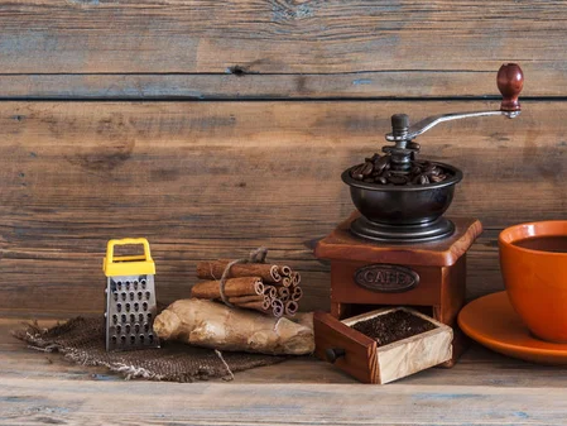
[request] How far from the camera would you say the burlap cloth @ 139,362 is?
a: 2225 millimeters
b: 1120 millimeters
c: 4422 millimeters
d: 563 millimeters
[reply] b
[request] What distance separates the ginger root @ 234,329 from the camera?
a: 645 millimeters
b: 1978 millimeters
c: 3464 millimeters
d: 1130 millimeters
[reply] d
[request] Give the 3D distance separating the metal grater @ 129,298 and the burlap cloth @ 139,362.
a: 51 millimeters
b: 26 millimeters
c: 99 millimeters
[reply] a
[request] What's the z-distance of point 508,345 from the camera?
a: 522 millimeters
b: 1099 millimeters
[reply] b
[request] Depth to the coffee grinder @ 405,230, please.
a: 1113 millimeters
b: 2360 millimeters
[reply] a
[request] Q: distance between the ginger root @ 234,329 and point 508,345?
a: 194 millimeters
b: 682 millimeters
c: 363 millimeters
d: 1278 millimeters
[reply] a
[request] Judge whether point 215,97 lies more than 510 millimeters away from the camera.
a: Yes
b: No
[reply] a
